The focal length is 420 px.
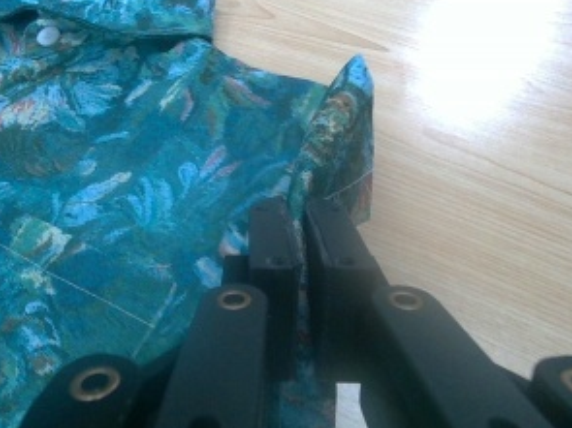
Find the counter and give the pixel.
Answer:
(528, 171)

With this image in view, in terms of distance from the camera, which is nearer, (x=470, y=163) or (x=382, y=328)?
(x=382, y=328)

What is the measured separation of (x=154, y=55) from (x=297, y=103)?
82 mm

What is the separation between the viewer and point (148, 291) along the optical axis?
149mm

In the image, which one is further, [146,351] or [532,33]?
[532,33]

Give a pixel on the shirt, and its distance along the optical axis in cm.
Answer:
[24, 171], 17.9 cm

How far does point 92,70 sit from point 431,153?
175mm

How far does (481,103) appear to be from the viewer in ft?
0.741

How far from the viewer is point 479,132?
0.214 meters

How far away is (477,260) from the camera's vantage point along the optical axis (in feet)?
0.578

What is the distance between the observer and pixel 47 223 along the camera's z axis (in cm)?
16.1

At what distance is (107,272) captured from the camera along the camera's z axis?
151 mm

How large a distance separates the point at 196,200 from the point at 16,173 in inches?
3.23

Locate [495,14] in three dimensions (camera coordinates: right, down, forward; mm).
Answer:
(131, -125, 271)

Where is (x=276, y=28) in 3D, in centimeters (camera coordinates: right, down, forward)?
(-0.6, -11.2, 25.2)

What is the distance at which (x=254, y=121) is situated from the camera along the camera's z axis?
200 millimetres

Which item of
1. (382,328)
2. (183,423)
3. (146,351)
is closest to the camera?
(183,423)

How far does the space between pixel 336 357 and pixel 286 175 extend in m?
0.107

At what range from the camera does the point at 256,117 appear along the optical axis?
201mm
